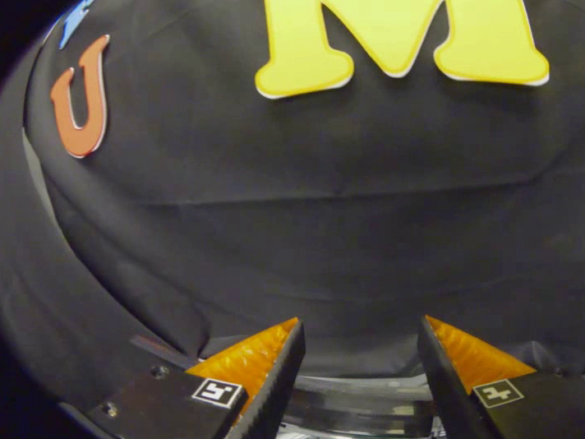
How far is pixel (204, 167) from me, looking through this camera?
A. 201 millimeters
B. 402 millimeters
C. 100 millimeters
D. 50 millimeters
B. 402 millimeters
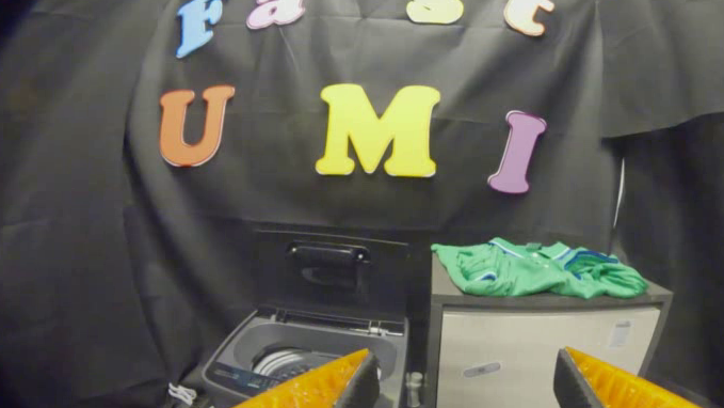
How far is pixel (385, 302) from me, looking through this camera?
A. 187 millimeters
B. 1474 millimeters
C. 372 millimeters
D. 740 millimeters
D. 740 millimeters
